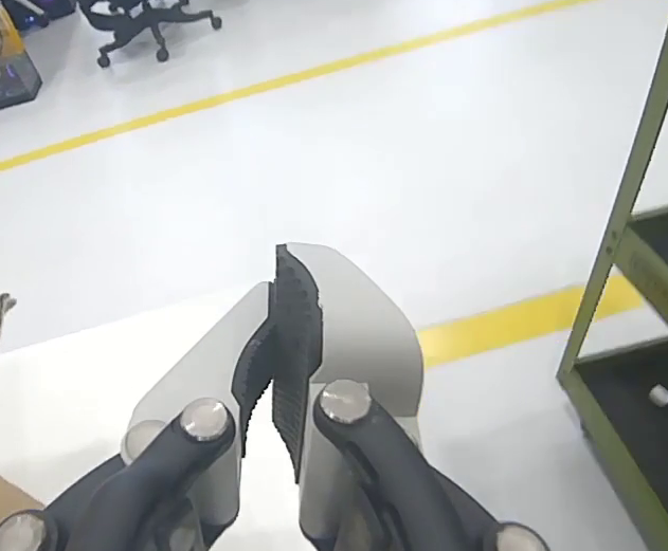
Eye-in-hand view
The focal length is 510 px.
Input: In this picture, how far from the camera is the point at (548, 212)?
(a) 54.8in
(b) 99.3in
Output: a
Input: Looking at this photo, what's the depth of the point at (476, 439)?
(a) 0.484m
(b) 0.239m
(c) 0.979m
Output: c
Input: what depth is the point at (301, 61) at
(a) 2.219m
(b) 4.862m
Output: a
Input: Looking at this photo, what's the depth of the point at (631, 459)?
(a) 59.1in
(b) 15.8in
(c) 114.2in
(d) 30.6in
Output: d
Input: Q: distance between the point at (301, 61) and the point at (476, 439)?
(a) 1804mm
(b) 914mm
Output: a
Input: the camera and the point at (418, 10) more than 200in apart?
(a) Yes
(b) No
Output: b
